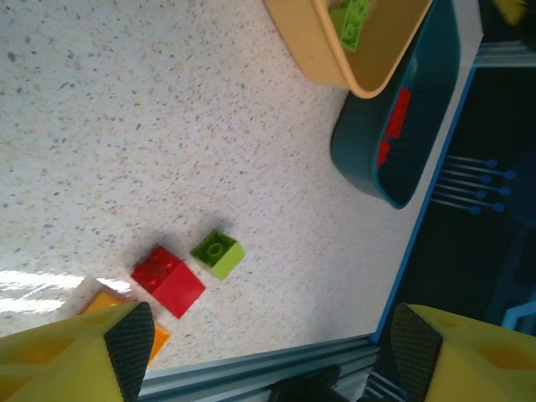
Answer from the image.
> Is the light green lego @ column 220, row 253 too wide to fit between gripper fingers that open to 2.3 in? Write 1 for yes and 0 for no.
0
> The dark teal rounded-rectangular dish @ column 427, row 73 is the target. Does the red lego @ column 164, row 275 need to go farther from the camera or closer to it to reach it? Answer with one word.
farther
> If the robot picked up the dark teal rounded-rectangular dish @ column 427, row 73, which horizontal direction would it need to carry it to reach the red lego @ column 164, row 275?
left
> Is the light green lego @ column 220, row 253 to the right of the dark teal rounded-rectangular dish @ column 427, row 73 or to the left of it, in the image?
left
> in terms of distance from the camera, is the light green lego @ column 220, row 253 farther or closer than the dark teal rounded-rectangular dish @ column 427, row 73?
closer
